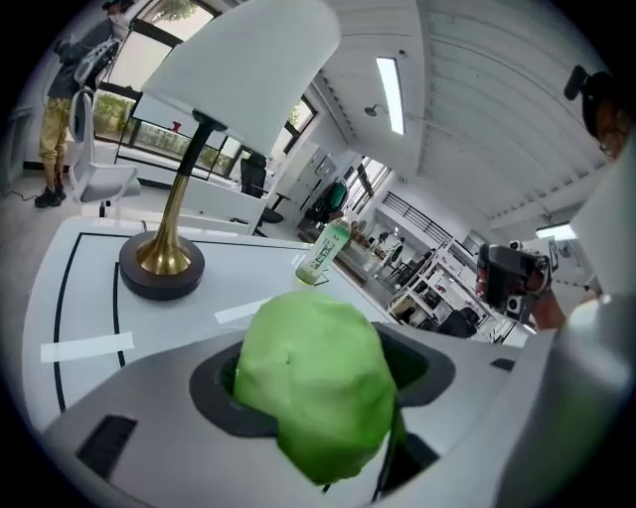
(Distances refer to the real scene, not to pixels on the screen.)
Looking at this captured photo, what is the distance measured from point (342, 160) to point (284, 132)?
197.8 cm

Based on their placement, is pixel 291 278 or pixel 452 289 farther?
pixel 452 289

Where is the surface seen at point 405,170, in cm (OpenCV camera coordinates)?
(198.6, -196.1, 295.3)

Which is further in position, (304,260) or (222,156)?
(222,156)

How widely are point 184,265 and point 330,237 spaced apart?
0.938 ft

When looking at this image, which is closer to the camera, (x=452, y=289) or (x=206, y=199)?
(x=206, y=199)

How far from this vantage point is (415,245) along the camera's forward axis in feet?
21.149

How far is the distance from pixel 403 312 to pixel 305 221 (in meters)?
3.431

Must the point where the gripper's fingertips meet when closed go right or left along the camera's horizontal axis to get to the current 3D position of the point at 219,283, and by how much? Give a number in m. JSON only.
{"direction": "left", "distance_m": 0.181}

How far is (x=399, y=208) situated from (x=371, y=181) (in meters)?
2.041

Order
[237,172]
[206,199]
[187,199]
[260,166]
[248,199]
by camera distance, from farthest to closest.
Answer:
[237,172] → [260,166] → [248,199] → [206,199] → [187,199]

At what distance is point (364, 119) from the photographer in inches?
96.11

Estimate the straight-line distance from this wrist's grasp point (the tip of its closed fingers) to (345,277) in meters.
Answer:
0.538

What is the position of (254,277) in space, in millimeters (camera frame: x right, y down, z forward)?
(-138, 49, 296)

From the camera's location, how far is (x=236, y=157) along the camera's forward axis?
2.284 metres

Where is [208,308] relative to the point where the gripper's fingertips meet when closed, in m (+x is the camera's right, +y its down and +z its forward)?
(-0.167, 0.024, 0.066)

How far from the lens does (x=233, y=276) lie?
25.8 cm

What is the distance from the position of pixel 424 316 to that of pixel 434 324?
341mm

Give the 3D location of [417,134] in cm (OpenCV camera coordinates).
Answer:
(150.8, -186.4, 171.1)

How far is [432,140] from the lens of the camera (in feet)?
5.796

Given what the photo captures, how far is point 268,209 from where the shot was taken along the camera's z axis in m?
2.076

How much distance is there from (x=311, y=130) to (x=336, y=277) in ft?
11.338

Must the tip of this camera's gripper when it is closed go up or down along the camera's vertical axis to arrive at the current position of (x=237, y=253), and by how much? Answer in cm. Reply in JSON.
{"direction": "up", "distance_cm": 5.4}

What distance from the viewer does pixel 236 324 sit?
0.603ft

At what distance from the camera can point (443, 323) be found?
1.639m

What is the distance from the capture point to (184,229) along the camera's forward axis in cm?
25.5

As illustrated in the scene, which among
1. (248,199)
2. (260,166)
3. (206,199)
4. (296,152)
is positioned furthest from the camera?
(296,152)
